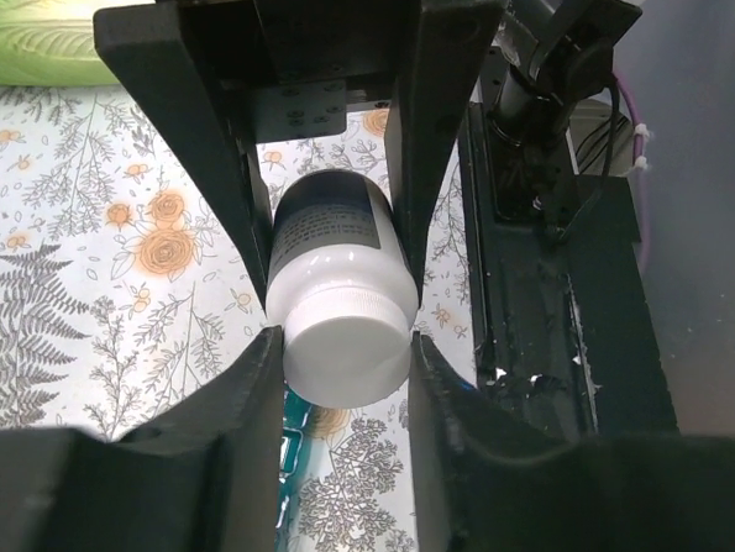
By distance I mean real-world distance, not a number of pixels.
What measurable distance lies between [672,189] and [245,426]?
44.5 cm

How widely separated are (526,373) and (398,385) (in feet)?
0.73

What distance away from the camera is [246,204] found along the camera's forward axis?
15.9 cm

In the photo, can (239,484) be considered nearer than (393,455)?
Yes

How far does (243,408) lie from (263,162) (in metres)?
0.36

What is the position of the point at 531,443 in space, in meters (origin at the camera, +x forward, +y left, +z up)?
(0.068, -0.023, -0.023)

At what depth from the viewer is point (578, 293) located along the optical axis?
1.194 ft

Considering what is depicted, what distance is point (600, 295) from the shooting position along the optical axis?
364mm

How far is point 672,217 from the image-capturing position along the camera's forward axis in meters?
0.40

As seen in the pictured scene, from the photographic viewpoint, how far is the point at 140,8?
0.11m

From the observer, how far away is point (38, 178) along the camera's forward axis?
399mm

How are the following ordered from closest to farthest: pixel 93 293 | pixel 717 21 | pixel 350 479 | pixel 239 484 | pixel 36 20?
pixel 239 484, pixel 350 479, pixel 93 293, pixel 36 20, pixel 717 21

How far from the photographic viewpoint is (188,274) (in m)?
0.36

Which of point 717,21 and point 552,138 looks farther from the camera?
point 717,21

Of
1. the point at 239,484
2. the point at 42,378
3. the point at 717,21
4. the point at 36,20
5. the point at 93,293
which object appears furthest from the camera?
the point at 717,21

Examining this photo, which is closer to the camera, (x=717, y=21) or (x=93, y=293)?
(x=93, y=293)

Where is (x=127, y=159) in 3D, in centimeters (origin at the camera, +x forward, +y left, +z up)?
(41.0, 20.6, 10.0)

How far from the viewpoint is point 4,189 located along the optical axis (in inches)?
15.48

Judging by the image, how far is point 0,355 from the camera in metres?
0.33

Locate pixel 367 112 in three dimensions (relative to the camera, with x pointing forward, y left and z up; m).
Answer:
(0.441, 0.000, 0.147)

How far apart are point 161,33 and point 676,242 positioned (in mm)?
406

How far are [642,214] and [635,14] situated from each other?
156mm

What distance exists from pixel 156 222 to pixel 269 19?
29.5 cm
